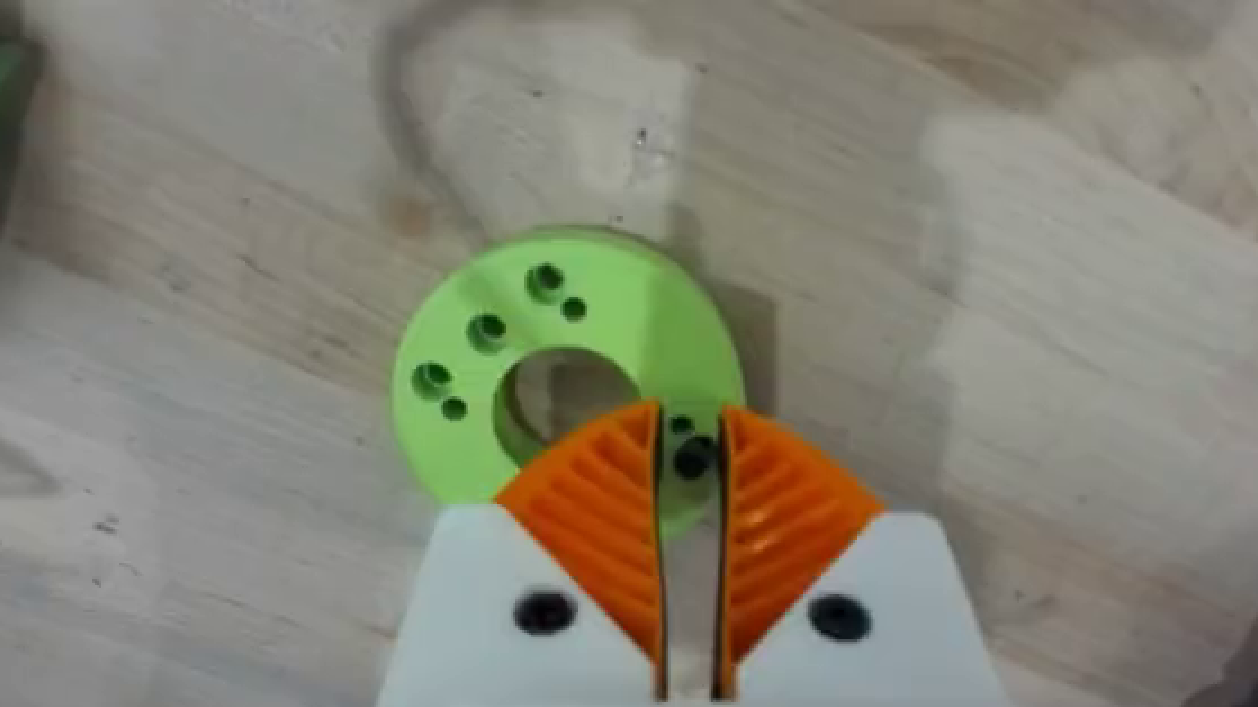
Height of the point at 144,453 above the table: 0.00 metres.
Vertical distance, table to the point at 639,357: 0.03 metres.
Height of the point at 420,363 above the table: 0.03 metres.
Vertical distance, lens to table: 0.21 metres.
